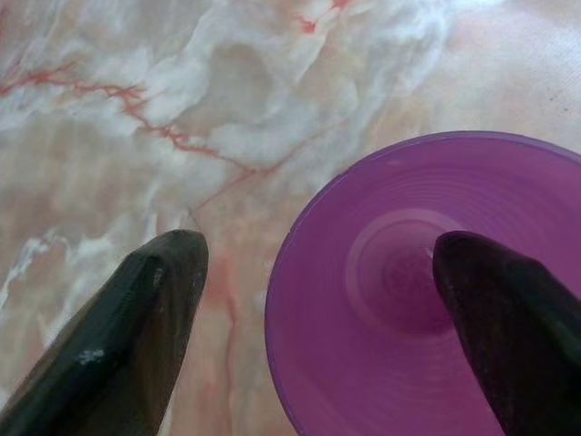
Operator: the camera and the spot at pixel x=171, y=247 less than 6 cm apart?
Robot: No
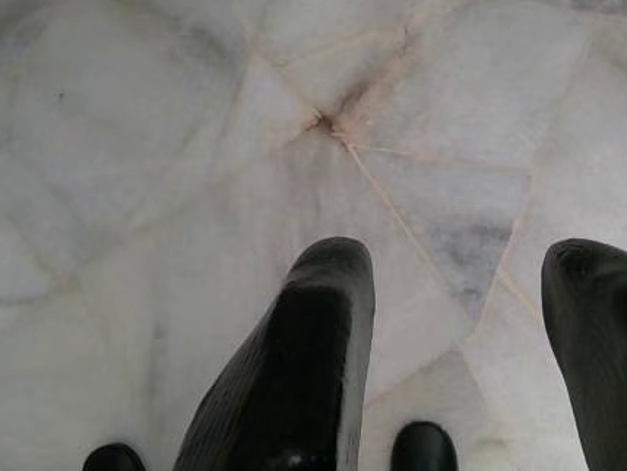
Operator: the camera and the spot at pixel x=313, y=72 less than 100 cm apart?
Robot: Yes
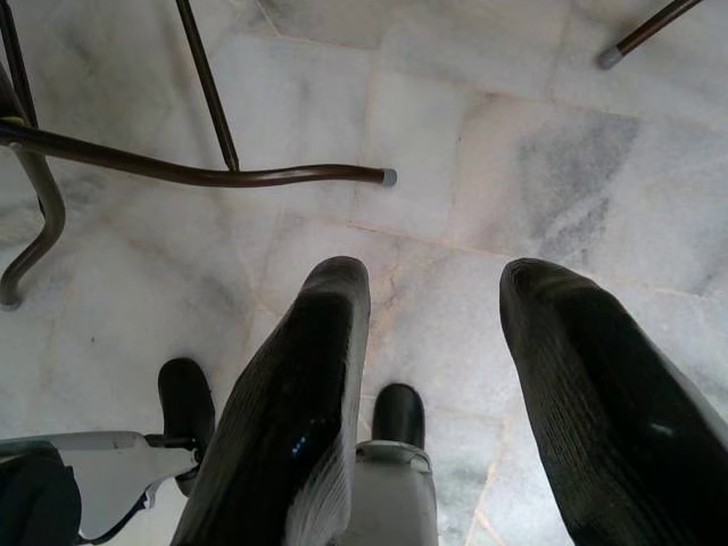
Operator: the camera and the pale marble floor at x=535, y=126 less than 90 cm apart?
Robot: Yes
